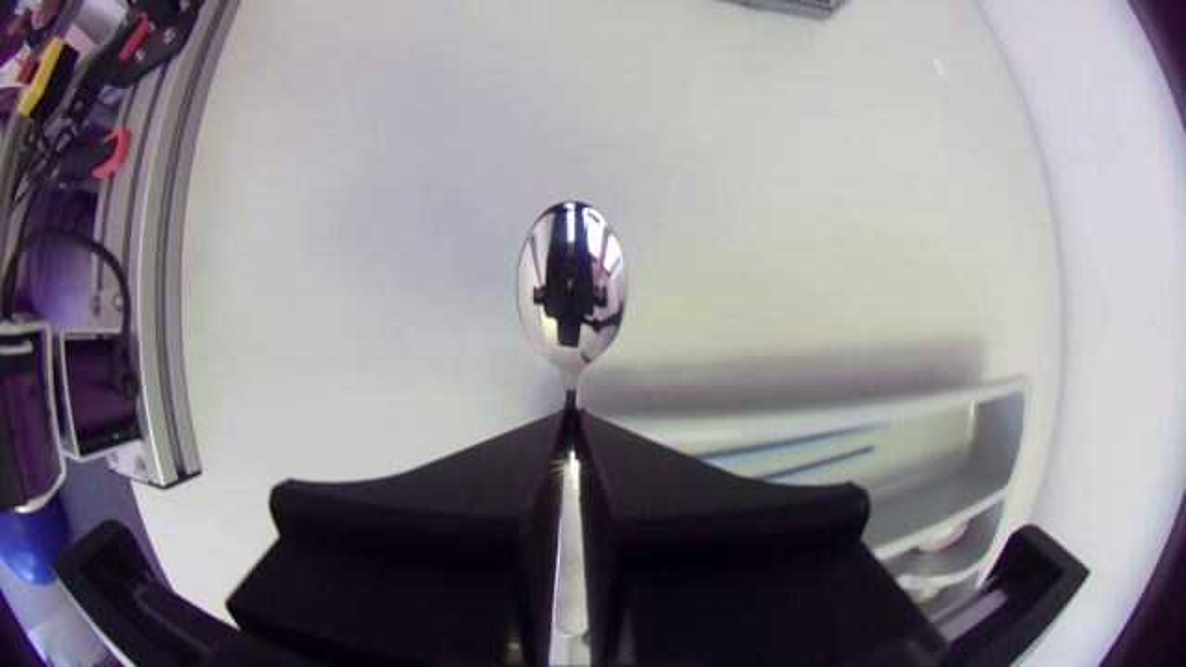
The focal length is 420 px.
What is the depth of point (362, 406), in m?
0.188
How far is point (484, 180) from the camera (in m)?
0.195
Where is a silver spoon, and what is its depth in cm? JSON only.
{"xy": [569, 258], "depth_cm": 10.0}
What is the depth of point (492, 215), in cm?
19.5
